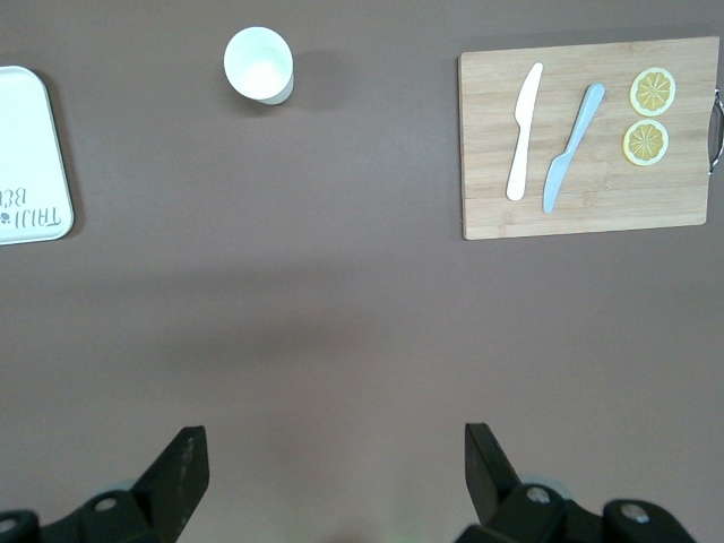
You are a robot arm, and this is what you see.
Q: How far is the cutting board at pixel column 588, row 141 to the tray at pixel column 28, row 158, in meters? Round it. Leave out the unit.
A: 0.74
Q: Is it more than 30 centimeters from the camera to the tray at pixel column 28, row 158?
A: yes
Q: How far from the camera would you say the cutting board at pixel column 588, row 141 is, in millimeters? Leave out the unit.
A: 572
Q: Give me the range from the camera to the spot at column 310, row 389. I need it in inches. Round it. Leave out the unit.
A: 25
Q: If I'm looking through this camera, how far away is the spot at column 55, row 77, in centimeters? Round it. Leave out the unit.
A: 56
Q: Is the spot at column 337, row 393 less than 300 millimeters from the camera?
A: no
